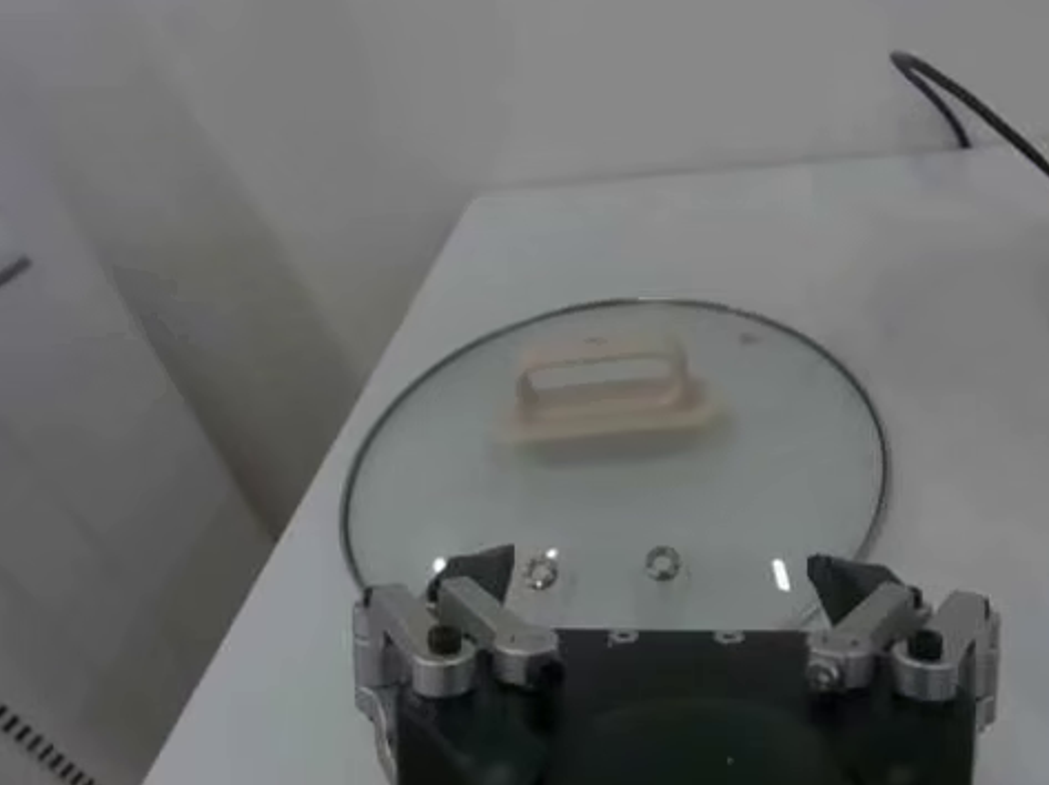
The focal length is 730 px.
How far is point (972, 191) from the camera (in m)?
0.586
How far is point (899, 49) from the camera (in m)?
0.608
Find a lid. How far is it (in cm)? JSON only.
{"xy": [644, 437], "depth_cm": 39.1}
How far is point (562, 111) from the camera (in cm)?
64.4
